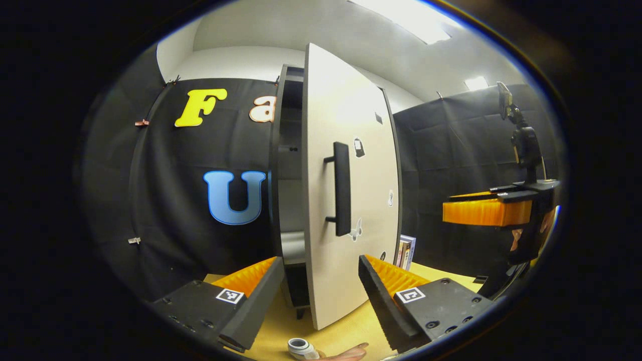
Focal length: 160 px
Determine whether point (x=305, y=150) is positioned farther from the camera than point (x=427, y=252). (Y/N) N
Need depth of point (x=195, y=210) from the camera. ~60.6 centimeters
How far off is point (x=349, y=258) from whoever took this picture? ~22.8 centimeters
